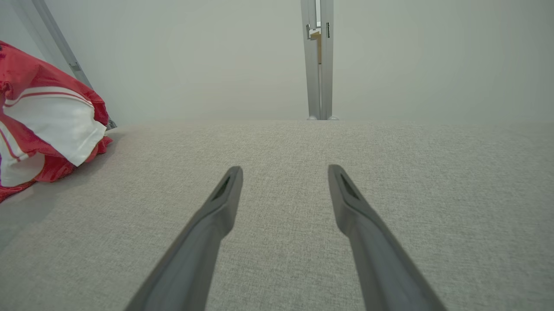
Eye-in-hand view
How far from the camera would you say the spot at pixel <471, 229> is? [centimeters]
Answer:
17.2 cm
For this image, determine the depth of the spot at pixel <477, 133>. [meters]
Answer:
0.288 m
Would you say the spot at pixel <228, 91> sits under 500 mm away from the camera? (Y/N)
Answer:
N
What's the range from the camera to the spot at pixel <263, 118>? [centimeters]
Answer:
75.2 cm
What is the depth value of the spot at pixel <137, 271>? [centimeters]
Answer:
18.6 cm
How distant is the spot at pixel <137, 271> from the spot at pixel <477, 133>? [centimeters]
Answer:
43.6 cm
